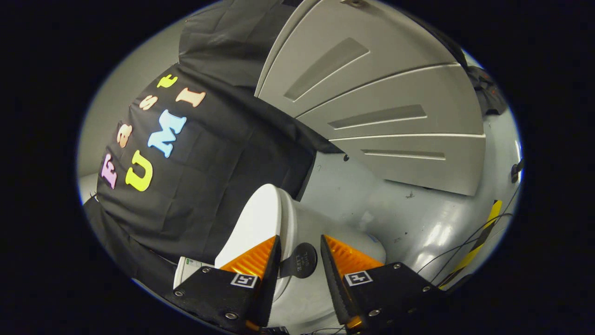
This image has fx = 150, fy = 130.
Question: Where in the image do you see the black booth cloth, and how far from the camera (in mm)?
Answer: (204,177), 897 millimetres

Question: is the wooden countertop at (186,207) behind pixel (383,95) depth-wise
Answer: no wooden countertop visible

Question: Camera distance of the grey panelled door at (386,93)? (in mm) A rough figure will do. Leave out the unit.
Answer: 132

